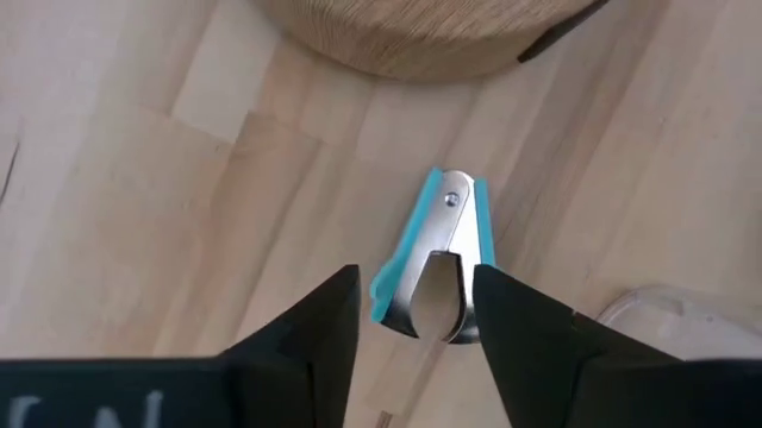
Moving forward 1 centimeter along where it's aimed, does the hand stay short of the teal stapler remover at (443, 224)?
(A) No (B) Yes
B
